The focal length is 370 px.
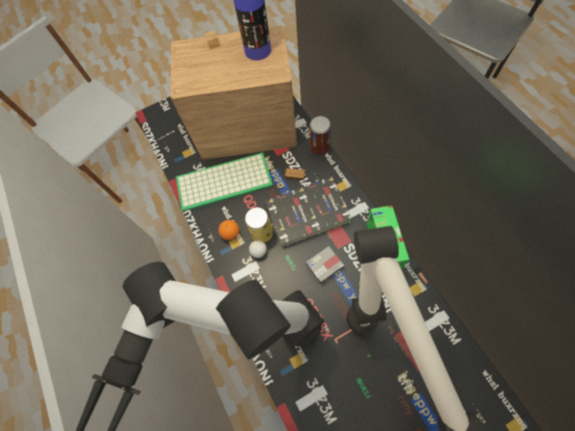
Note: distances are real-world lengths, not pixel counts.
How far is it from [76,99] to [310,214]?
5.470 ft

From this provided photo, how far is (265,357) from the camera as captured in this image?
999 millimetres

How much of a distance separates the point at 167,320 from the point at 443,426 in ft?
1.955

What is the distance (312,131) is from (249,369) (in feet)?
4.167

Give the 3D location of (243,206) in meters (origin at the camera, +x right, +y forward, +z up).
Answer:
(-0.142, 1.190, 0.030)

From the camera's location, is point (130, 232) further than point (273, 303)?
Yes

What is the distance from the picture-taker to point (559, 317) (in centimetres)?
88.8

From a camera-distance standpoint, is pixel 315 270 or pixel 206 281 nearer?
pixel 315 270

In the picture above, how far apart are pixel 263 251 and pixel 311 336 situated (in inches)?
10.64

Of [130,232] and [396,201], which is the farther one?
[130,232]

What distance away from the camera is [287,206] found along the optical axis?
1.141 m

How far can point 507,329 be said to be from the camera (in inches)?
44.35

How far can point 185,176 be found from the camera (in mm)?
1230

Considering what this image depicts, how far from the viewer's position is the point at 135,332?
0.643 m

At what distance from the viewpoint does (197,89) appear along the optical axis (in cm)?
100.6

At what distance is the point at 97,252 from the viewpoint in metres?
1.262

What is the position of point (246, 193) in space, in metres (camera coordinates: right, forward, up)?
(-0.132, 1.203, 0.071)
